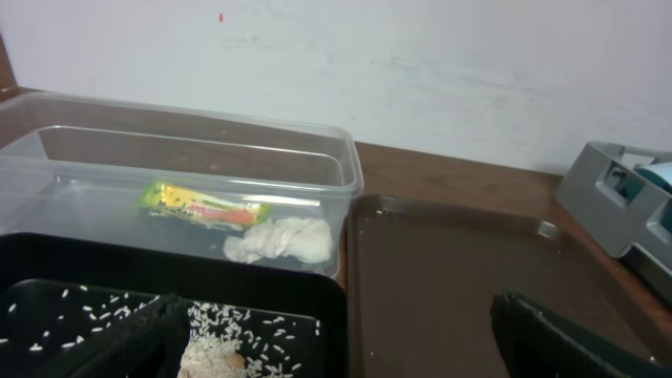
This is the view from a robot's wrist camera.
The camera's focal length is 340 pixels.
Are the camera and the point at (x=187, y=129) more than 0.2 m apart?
Yes
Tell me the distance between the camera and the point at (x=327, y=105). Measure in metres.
Approximately 0.577 m
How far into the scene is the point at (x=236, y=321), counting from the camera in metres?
Approximately 0.269 m
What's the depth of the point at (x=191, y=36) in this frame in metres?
Approximately 0.522 m
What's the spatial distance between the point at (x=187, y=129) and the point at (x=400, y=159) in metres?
Approximately 0.342 m
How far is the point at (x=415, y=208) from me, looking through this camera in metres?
Approximately 0.439 m
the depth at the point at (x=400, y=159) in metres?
Approximately 0.582 m
